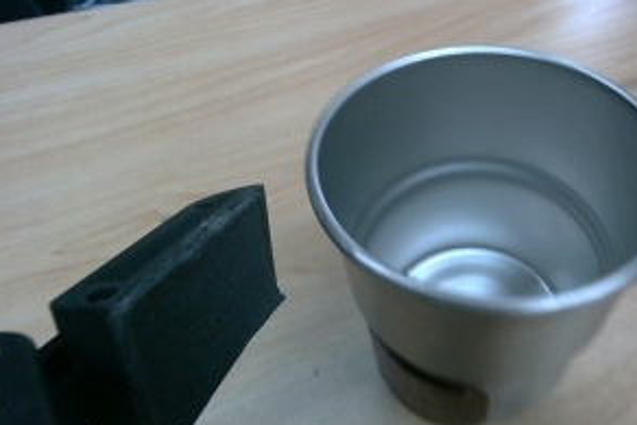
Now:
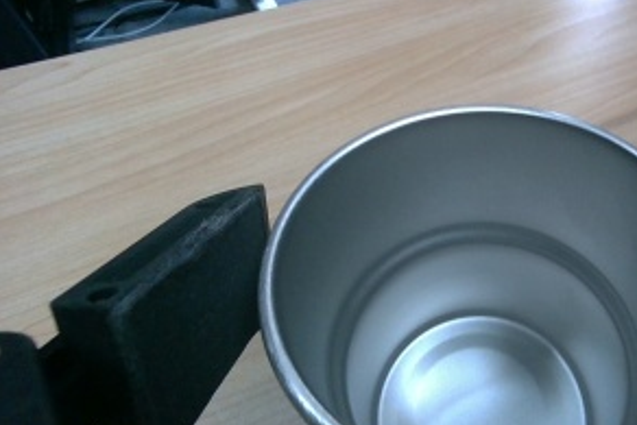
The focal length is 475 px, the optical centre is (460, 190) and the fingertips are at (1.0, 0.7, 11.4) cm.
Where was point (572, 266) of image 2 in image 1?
[557, 197]
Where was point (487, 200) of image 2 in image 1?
[487, 131]
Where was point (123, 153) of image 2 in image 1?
[147, 100]
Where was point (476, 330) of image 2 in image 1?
[472, 261]
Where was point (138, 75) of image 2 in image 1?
[157, 30]
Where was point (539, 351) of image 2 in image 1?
[527, 280]
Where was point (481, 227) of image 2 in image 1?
[479, 161]
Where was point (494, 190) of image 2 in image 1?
[493, 123]
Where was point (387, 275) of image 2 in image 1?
[395, 201]
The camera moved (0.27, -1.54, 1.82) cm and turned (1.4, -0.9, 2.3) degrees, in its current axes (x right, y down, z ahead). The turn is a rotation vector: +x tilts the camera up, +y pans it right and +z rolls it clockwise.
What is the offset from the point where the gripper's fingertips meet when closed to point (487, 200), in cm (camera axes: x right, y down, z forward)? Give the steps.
In image 1: (487, 131)
Lens distortion: small
Without the rotation = (487, 131) rotated by (-1.4, 0.9, -2.3) degrees = (492, 142)
Disparity in y = 142 − 200 = -58 px
Pixels from centre = 142 − 190 = -48 px
Depth = (focal length × move down − pixels from centre × move ahead) / disparity = (475 × (-1.54) − (-48) × 1.82) / (-58) = (-731.5 − (-87.36)) / (-58) = -644.14 / (-58) = 11.1 cm
Right of the camera = (x − centre x) × depth / focal length = (487 − 460) × 11.1 / 475 = 0.6 cm
Down from the camera = (y − centre y) × depth / focal length = (200 − 190) × 11.1 / 475 = 0.2 cm
From the fingertips = (right, down, depth) − fingertips = (0.6, 0.2, 11.1) − (1.0, 0.7, 11.4) = (-0.4, -0.5, -0.3) cm
Is that point where the fingertips would close? yes
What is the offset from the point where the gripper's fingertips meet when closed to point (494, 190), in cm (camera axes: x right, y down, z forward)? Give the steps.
In image 1: (493, 123)
Lens distortion: small
Without the rotation = (493, 123) rotated by (-1.4, 0.9, -2.3) degrees = (498, 133)
Disparity in y = 133 − 190 = -57 px
Pixels from centre = 133 − 190 = -57 px
Depth = (focal length × move down − pixels from centre × move ahead) / disparity = (475 × (-1.54) − (-57) × 1.82) / (-57) = (-731.5 − (-103.74)) / (-57) = -627.76 / (-57) = 11.0 cm
Right of the camera = (x − centre x) × depth / focal length = (494 − 460) × 11.0 / 475 = 0.8 cm
Down from the camera = (y − centre y) × depth / focal length = (190 − 190) × 11.0 / 475 = 0.0 cm
From the fingertips = (right, down, depth) − fingertips = (0.8, 0.0, 11.0) − (1.0, 0.7, 11.4) = (-0.2, -0.7, -0.4) cm
Is that point where the fingertips would close? yes
